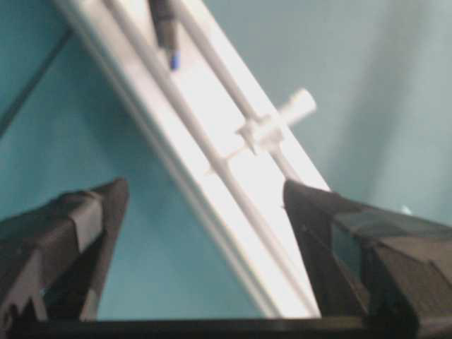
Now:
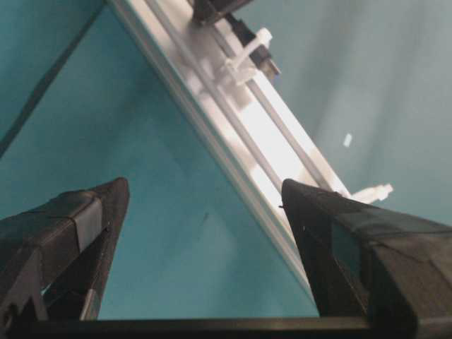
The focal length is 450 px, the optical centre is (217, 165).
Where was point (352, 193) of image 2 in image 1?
hidden
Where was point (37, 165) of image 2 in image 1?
out of view
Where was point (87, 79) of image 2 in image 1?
[39, 153]
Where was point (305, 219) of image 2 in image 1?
on the gripper
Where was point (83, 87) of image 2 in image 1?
[33, 166]
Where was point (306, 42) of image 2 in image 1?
[350, 81]
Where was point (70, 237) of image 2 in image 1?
on the gripper
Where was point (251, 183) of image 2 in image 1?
[276, 312]
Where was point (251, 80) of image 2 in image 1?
[278, 150]
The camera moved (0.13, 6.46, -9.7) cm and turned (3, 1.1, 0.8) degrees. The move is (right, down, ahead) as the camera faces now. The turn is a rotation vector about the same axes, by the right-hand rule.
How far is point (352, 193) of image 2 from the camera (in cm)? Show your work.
Same point in image 1: hidden, so can't triangulate
Depth ≈ 34.2 cm
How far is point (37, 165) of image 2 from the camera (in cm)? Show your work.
Same point in image 1: out of view, so can't triangulate
Depth ≈ 27.2 cm
